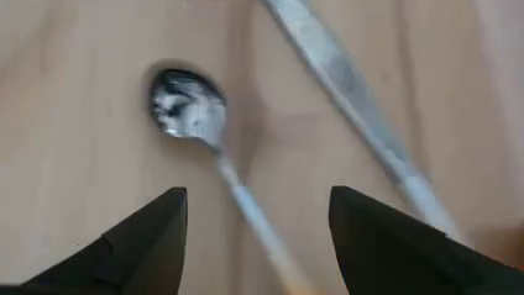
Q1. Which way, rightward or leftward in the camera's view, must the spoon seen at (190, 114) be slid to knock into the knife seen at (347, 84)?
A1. Rightward

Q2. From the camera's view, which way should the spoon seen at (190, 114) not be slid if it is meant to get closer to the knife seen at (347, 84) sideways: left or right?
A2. Left

